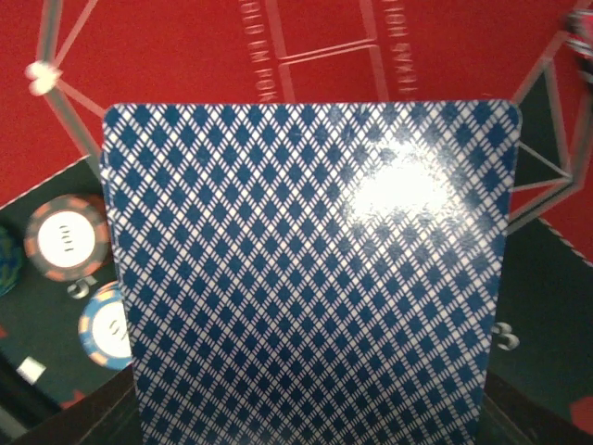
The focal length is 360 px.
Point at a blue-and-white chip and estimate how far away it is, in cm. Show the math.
Position in the image: (102, 324)
Endpoints: (96, 292), (109, 367)
Size in pixels = √((109 − 96)² + (367 − 292)²) = 76 px
True size ≈ 3.7 cm
Distance = focal length × true size / size in pixels = 360 × 3.7 / 76 = 17.5 cm
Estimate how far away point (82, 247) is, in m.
0.171
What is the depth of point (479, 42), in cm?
17.3
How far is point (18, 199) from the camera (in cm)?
18.8
